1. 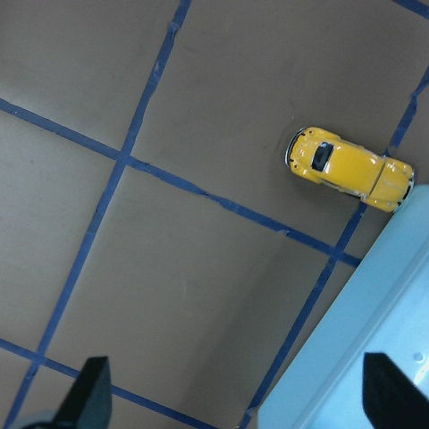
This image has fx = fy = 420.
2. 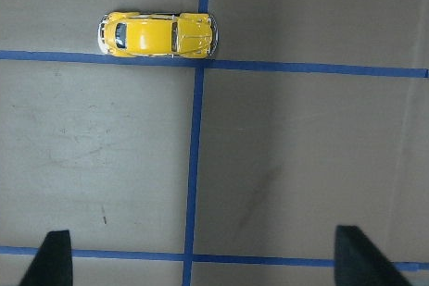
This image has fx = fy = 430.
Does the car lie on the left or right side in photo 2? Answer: Left
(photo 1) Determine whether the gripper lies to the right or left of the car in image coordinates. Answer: Left
